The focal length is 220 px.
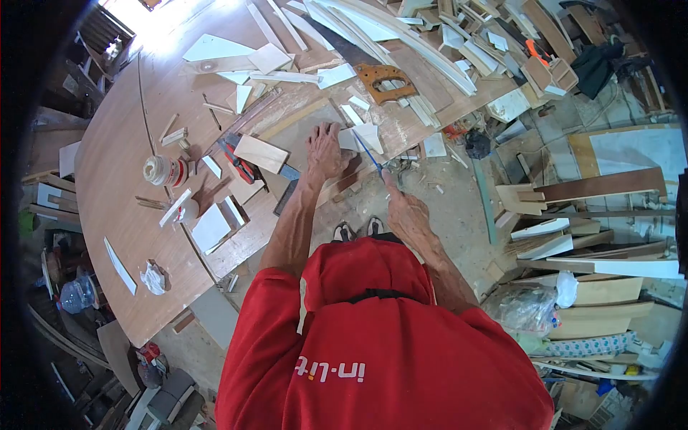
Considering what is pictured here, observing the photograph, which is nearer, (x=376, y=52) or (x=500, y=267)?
(x=376, y=52)

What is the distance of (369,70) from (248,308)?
58.7 cm

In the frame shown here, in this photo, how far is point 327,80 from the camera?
19.47 inches

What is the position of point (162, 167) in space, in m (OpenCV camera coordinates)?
(-0.482, -0.136, 0.378)

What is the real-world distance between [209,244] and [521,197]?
5.393 feet

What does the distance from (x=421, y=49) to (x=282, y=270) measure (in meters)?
0.688

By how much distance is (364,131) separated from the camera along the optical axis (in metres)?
0.505

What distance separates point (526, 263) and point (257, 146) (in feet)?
6.297

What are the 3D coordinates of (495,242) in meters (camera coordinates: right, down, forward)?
(1.047, 0.152, 1.417)

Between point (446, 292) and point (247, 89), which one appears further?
point (247, 89)

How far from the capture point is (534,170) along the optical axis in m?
1.219

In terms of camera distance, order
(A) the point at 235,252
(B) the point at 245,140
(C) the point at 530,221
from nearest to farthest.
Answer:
1. (B) the point at 245,140
2. (A) the point at 235,252
3. (C) the point at 530,221

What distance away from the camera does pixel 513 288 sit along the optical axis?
1312 millimetres

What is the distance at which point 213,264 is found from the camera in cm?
51.6

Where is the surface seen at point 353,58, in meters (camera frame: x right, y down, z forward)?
(-0.006, -0.447, 0.480)

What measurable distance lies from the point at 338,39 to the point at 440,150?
0.987 meters

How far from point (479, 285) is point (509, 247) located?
0.393 m

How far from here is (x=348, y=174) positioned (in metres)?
0.519

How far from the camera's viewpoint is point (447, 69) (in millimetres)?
497

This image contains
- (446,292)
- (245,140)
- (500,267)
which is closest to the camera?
(446,292)

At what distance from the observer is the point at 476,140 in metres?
1.270

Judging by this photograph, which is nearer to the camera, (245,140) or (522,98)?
(245,140)

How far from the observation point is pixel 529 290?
119.6 centimetres
